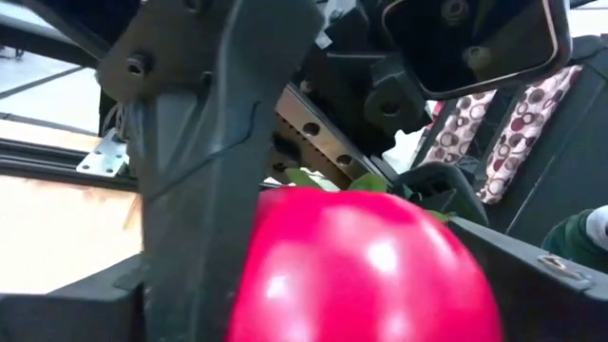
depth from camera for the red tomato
The distance from the camera to the red tomato is 50 mm.
